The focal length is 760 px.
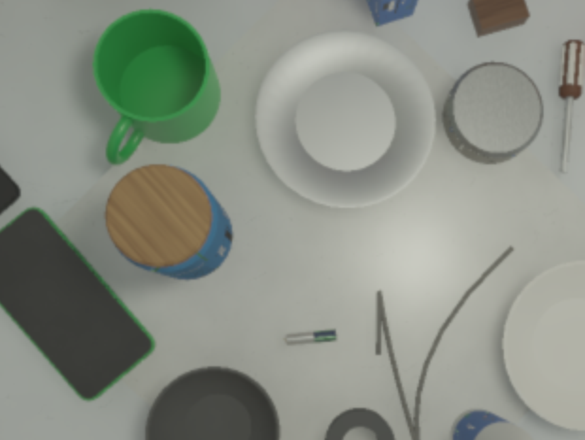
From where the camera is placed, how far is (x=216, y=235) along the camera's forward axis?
56.7 centimetres

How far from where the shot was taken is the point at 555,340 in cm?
65.7

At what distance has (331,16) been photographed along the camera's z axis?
2.307 feet

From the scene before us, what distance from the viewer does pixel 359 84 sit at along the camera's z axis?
0.691 meters

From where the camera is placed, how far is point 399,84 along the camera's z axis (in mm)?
684

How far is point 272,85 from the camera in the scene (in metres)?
0.683

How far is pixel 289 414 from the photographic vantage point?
2.161 feet

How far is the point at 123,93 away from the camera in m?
0.694

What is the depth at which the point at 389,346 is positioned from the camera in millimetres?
659
